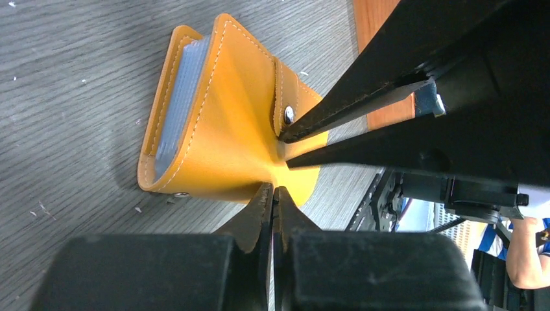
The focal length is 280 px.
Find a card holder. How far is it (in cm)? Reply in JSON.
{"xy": [215, 152], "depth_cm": 11.3}
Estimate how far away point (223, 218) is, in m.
0.16
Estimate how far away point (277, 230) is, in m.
0.09
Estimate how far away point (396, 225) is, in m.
0.45
